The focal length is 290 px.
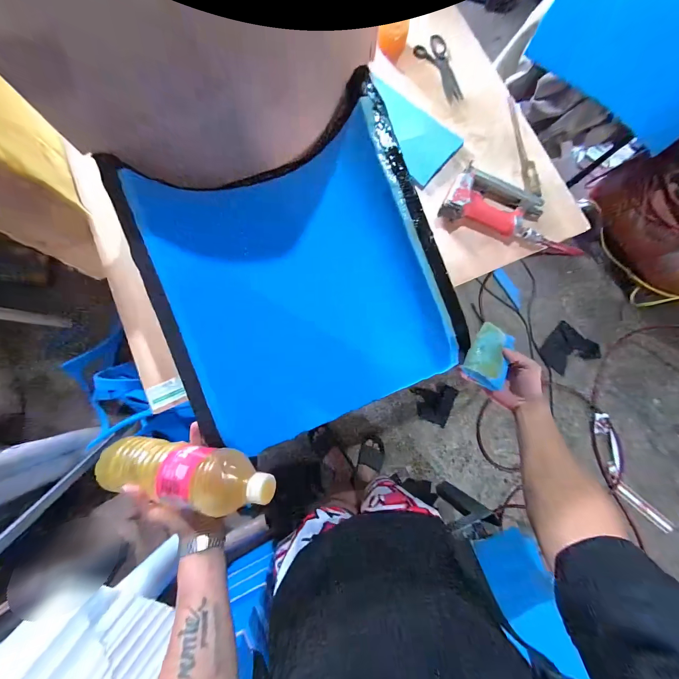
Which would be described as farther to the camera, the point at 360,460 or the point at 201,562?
the point at 360,460

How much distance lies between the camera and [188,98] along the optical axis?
41.0cm

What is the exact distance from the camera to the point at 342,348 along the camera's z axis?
56.3cm

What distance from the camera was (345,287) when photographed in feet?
1.826

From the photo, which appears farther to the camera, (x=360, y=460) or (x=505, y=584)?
(x=360, y=460)

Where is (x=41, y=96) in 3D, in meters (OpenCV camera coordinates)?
(-0.357, -0.291, 0.350)

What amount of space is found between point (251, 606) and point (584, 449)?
1427mm

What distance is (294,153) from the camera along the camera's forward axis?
537 millimetres

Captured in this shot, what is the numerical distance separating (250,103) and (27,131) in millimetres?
440

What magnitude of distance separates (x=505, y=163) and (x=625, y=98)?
92.0cm

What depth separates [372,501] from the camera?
680 millimetres

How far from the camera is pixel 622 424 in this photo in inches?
49.90

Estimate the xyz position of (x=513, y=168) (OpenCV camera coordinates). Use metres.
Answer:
(0.402, -0.394, 0.675)

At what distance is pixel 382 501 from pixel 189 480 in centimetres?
45.3

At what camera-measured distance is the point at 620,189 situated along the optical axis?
1206 mm

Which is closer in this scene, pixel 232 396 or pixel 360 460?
pixel 232 396

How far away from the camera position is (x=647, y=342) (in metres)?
1.280

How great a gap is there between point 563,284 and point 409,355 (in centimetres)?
120.6

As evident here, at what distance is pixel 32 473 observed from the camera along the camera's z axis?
941 millimetres

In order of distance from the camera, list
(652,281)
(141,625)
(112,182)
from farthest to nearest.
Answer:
(652,281), (112,182), (141,625)

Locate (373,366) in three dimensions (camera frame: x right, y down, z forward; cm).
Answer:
(6.5, 5.0, 55.4)

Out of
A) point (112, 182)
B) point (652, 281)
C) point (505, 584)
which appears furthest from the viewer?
point (652, 281)

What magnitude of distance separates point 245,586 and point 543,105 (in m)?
1.862
